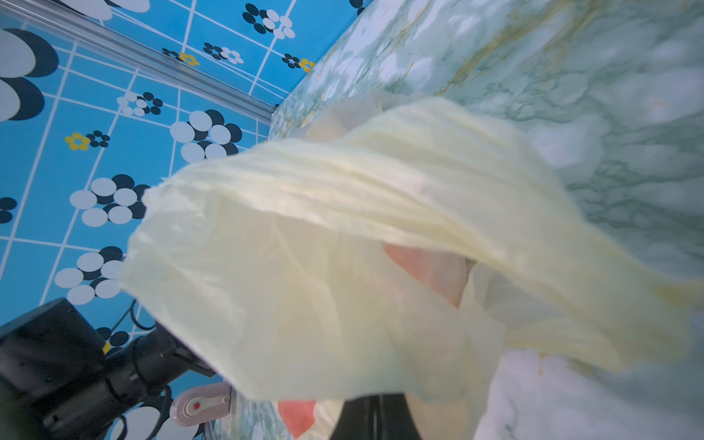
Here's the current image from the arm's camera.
- Need depth of the surface at (585, 128) from the camera. Roughly is fine.
- Approx. 123 mm.
- How far from the camera would you say the surface at (629, 208) is? Roughly is fine.
- Approx. 106 mm.
- what's the real distance the surface at (580, 350) to the surface at (585, 128)
Roughly is fine.
- Approx. 99 mm.
- In this picture, how far from the camera is the surface at (648, 95)? Roughly is fine.
- Approx. 108 mm.
- If I'm looking through this camera, how far away is the surface at (580, 350)? Roughly is fine.
- Approx. 108 mm.
- Please tell me the depth of the surface at (568, 180) as seen from the camera. Roughly is fine.
- Approx. 124 mm.
- I'd like the distance from the camera to the surface at (125, 211). Roughly is fine.
- Approx. 525 mm.
